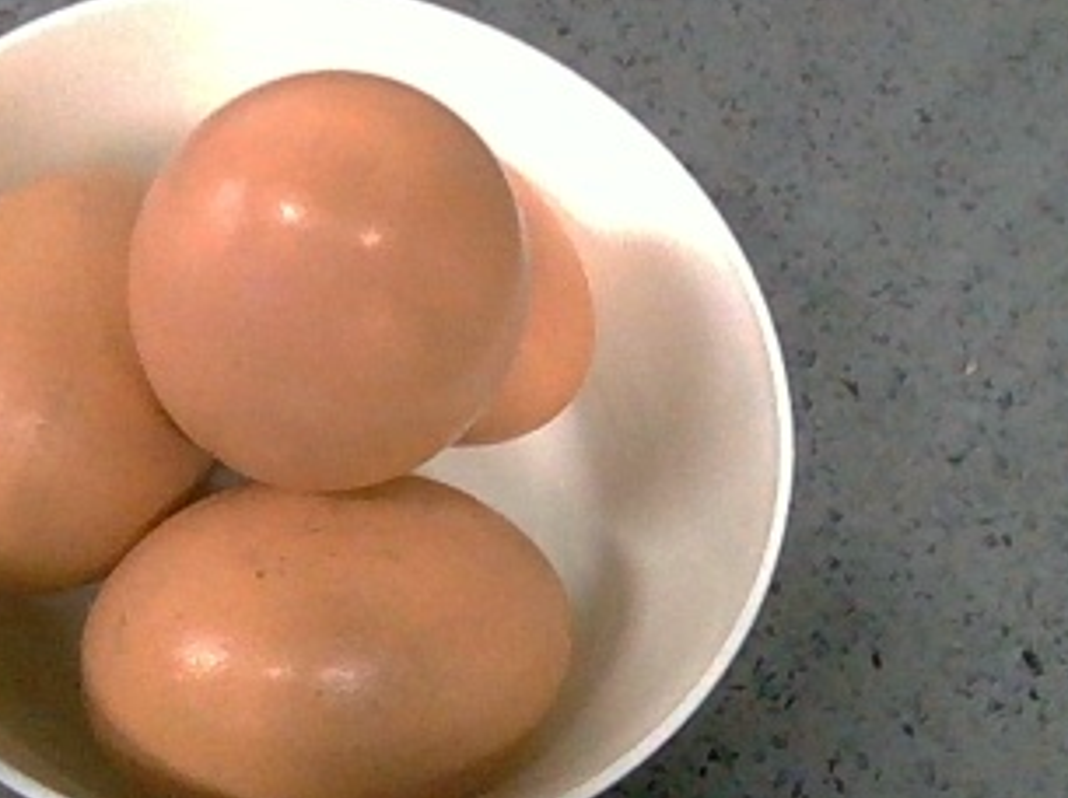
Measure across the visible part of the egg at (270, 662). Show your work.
Real size ≈ 5.4 cm
Opposite edges: (82, 674), (571, 644)
Size in the image = √((571 - 82)² + (674 - 644)²) = 490 px
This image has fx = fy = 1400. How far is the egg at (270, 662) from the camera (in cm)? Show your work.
Depth = focal length × real size / size in the image = 1400 × 5.4 / 490 = 15.4 cm
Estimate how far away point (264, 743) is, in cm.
13.9
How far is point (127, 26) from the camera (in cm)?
18.2
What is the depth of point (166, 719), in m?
0.140
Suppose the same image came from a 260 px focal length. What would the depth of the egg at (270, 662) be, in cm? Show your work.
Depth = focal length × real size / size in the image = 260 × 5.4 / 490 = 2.9 cm
